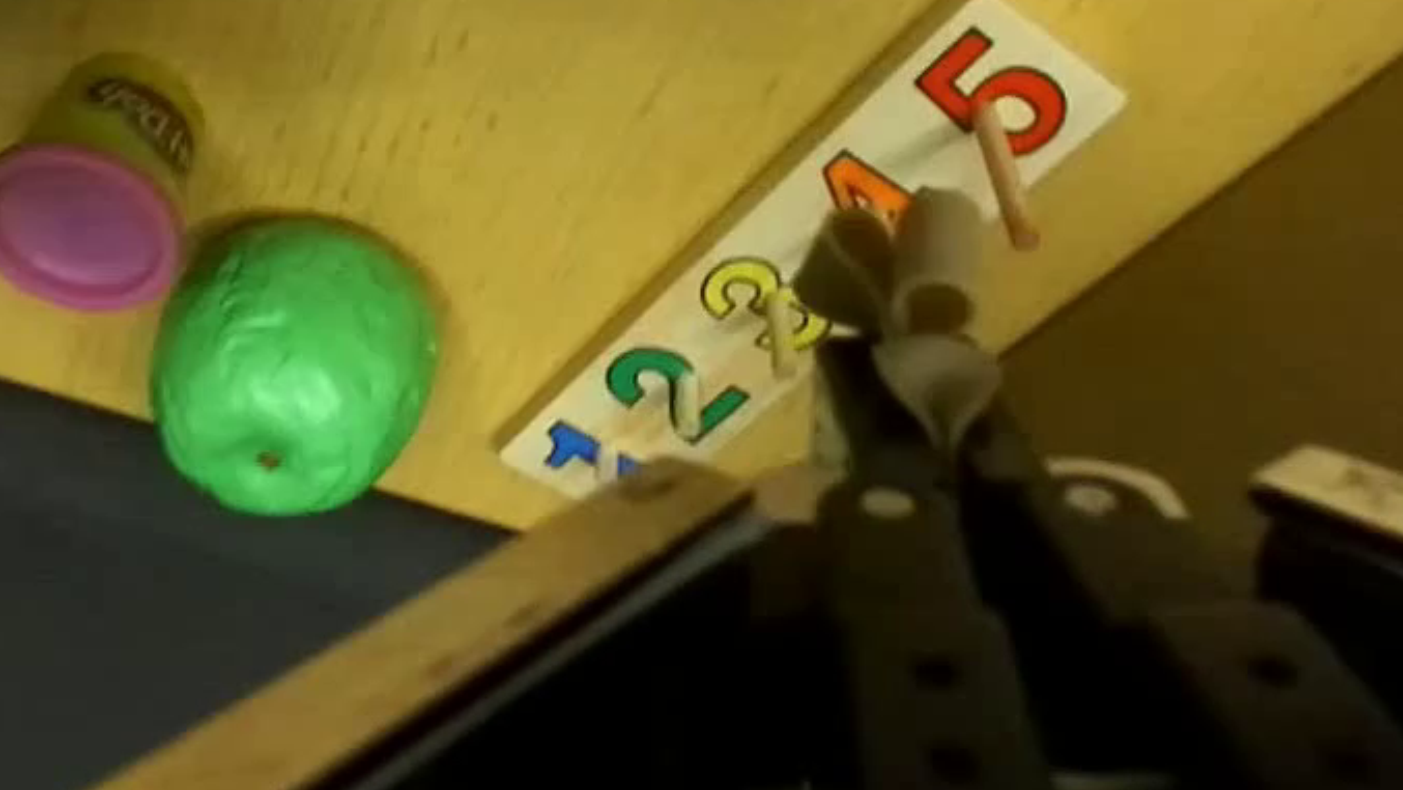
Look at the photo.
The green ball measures 7.3 centimeters across.
